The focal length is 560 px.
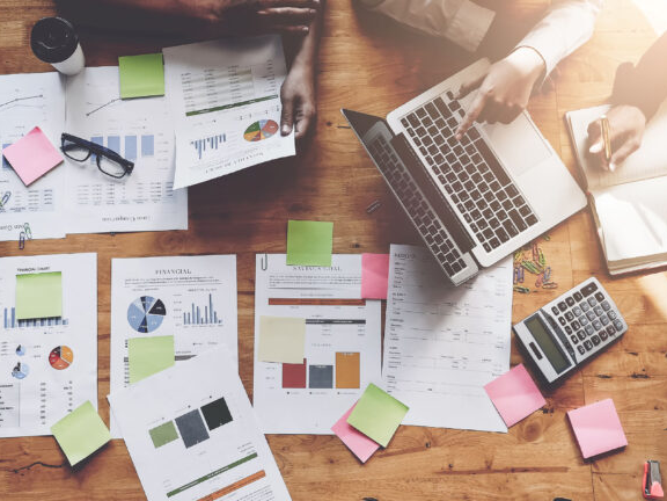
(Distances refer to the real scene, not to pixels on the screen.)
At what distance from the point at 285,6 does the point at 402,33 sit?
26 centimetres

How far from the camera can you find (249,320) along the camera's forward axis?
1172 millimetres

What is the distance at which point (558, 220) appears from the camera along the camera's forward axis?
117 centimetres

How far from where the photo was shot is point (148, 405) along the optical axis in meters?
1.15

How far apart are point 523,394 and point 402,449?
277mm

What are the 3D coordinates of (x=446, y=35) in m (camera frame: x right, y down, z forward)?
(0.24, -0.46, 1.19)

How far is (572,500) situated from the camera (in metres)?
1.15

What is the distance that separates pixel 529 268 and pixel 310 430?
0.57m

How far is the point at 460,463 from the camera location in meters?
1.15

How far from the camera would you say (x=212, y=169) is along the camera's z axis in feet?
3.73

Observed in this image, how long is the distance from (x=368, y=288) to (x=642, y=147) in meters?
0.65

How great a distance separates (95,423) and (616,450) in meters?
1.07

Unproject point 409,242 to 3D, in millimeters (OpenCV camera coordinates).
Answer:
(161, -16, 1186)

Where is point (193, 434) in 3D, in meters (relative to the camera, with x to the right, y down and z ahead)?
(-0.29, 0.38, 1.15)

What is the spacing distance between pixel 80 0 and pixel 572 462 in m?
1.41

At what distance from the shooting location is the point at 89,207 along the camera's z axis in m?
1.18

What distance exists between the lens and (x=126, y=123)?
3.92 ft

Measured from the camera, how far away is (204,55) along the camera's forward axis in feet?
3.90
